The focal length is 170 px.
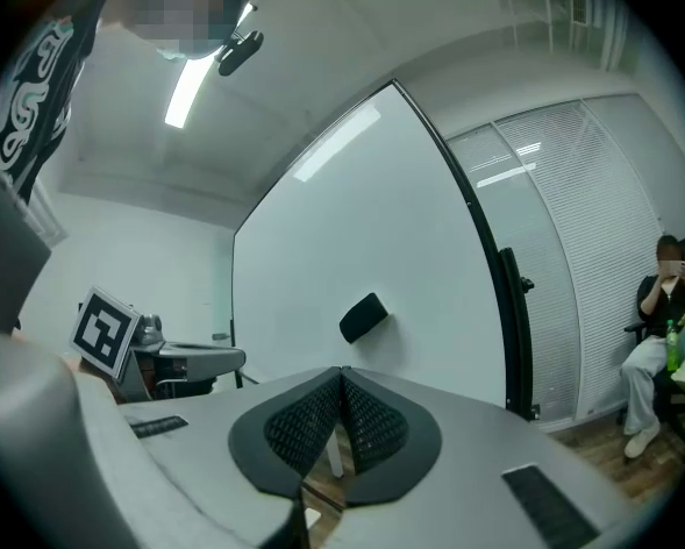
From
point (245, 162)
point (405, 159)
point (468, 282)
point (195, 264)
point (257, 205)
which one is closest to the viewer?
point (468, 282)

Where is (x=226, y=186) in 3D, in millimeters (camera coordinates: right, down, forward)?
(-1666, -1263, 2101)

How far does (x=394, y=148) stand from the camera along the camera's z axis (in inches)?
13.20

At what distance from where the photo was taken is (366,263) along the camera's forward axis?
0.356 m

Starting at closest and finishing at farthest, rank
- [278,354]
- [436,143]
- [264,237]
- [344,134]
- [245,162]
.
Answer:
[436,143] → [344,134] → [278,354] → [264,237] → [245,162]

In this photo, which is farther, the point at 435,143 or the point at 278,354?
the point at 278,354

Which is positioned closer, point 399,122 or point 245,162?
point 399,122

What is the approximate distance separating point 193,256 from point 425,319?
2328 mm

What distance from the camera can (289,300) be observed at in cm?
52.3

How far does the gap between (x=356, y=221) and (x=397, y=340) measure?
26.2cm

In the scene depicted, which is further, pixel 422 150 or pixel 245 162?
pixel 245 162

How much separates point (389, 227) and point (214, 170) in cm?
285.1

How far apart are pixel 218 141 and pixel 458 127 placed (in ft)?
8.607

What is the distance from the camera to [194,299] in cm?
157.8

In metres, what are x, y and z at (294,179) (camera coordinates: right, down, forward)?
(-0.176, -0.351, 0.594)

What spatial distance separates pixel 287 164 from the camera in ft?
7.160

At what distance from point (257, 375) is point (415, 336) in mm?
694

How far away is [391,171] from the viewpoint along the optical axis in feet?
1.105

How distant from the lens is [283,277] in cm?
55.8

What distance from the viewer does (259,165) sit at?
82.95 inches

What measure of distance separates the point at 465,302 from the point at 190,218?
8.593ft

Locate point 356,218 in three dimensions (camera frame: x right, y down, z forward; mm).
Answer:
(31, -128, 386)

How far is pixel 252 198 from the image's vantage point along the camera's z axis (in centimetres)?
239.2
